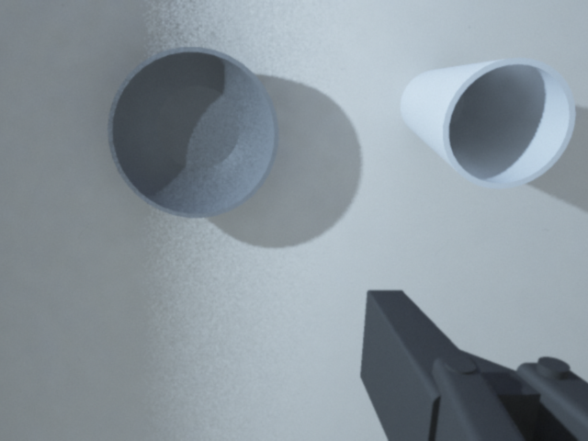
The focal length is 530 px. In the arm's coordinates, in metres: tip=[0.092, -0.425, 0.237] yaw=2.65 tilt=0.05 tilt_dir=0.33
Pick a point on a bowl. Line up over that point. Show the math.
Bowl: pixel (193, 132)
Where the gripper would land: (217, 141)
Error right in the image ≈ -0.017 m
Error up in the image ≈ 0.007 m
Image right, in the arm's axes = (cos(yaw), sin(yaw)) = (cos(2.65), sin(2.65)) = (-0.882, 0.472)
Image up, in the arm's axes = (-sin(yaw), cos(yaw)) = (-0.472, -0.882)
Move = error right × image right + error up × image up = -0.017 × (-0.882, 0.472) + 0.007 × (-0.472, -0.882) = (0.012, -0.014) m
Target = tip + move = (0.092, -0.425) + (0.012, -0.014) = (0.104, -0.439) m
Distance to move = √(0.012² + (-0.014)²) = 0.018 m
Lined up before the move (within 0.02 m)? 0.018 < 0.02, so yes
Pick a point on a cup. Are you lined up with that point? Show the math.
Cup: pixel (492, 118)
Where the gripper would land: (217, 141)
Error right in the image ≈ 0.174 m
Error up in the image ≈ 0.024 m
Image right, in the arm's axes = (cos(yaw), sin(yaw)) = (cos(2.65), sin(2.65)) = (-0.882, 0.472)
Image up, in the arm's axes = (-sin(yaw), cos(yaw)) = (-0.472, -0.882)
Move = error right × image right + error up × image up = 0.174 × (-0.882, 0.472) + 0.024 × (-0.472, -0.882) = (-0.165, 0.061) m
Target = tip + move = (0.092, -0.425) + (-0.165, 0.061) = (-0.073, -0.364) m
Distance to move = √((-0.165)² + 0.061²) = 0.176 m
Lined up (within 0.02 m)? 0.176 ≥ 0.02, so no
